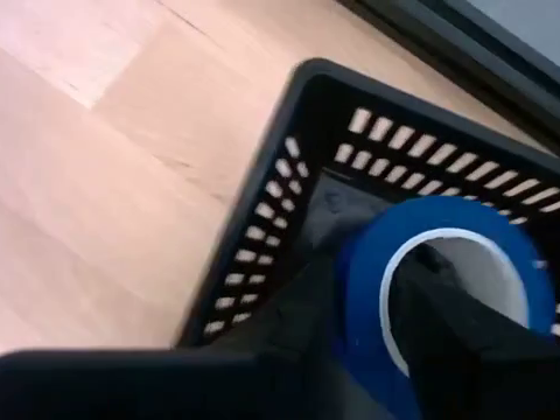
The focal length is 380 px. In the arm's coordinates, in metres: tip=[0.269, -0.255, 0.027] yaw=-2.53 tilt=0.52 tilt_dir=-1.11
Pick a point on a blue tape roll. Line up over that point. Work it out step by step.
Blue tape roll: at (448, 222)
Where the gripper would land: (366, 273)
Gap right in the picture ≈ 0.023 m
Gap up in the picture ≈ 0.015 m
Picture right, in the arm's axes = (cos(yaw), sin(yaw)) = (cos(-2.53), sin(-2.53)) = (-0.819, -0.574)
Picture up, in the arm's axes = (-sin(yaw), cos(yaw)) = (0.574, -0.819)
Move = gap right · picture right + gap up · picture up = 0.023 · (-0.819, -0.574) + 0.015 · (0.574, -0.819) = (-0.010, -0.025) m
Target = tip + move = (0.269, -0.255) + (-0.010, -0.025) = (0.259, -0.280) m
Length of the move = √((-0.010)² + (-0.025)²) = 0.027 m
Lined up before the move (within 0.02 m)? 0.027 ≥ 0.02, so no
